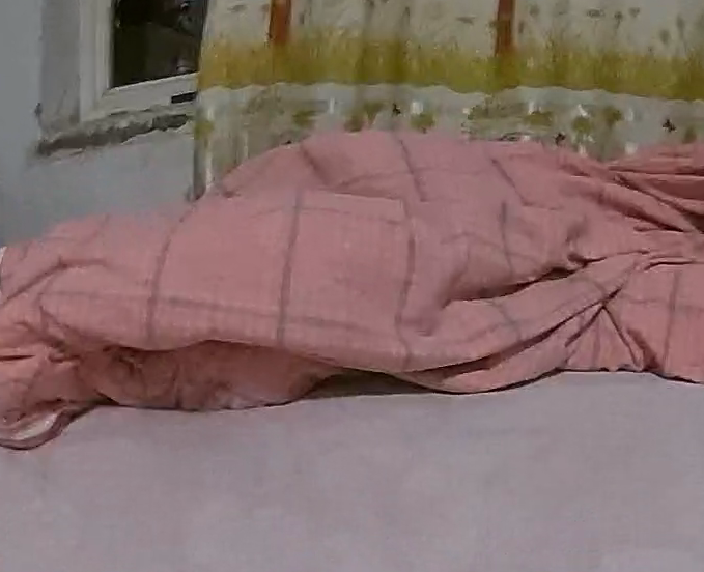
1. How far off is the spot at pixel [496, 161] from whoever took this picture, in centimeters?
about 78.1 cm
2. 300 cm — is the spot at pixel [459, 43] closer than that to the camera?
yep
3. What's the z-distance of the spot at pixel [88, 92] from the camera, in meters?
about 1.425 m
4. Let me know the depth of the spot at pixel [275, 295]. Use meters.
about 0.541 m
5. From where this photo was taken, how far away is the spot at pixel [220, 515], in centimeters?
about 40.8 cm
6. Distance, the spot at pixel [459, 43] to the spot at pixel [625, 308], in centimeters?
about 74.2 cm
